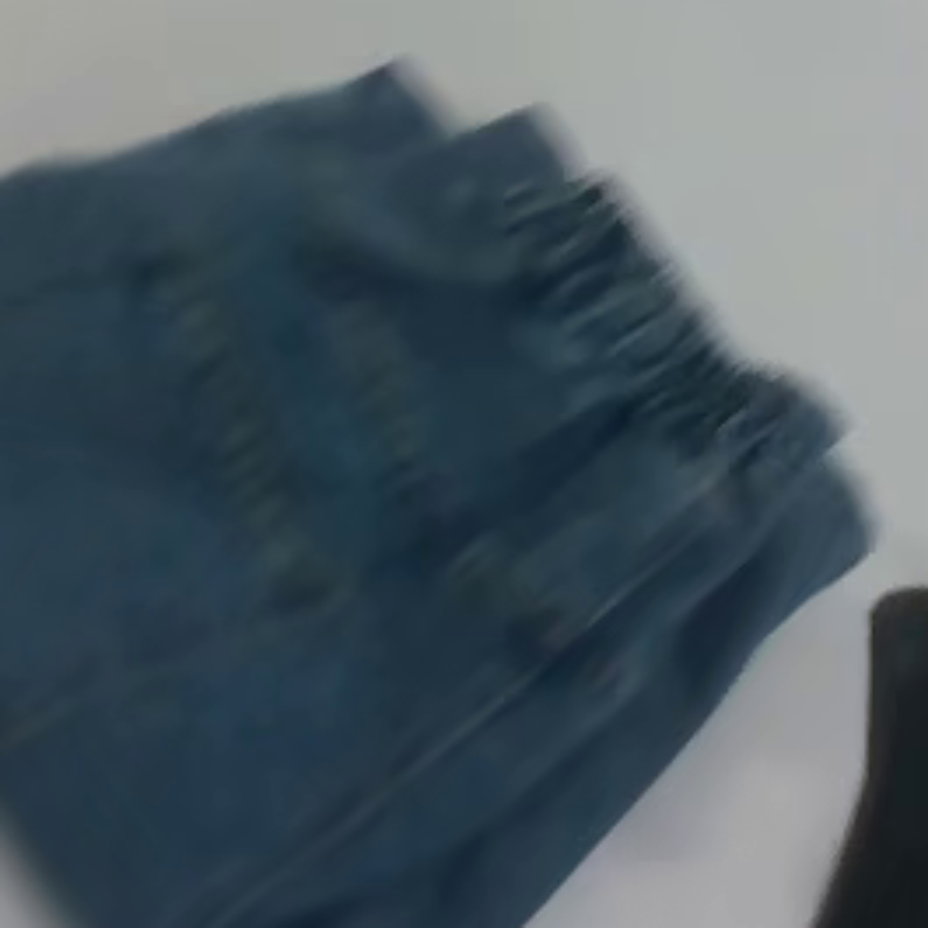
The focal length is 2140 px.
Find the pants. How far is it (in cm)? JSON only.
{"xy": [267, 527], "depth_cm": 59.7}
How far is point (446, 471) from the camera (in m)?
0.624
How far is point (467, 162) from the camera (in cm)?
69.4
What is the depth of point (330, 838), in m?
0.556
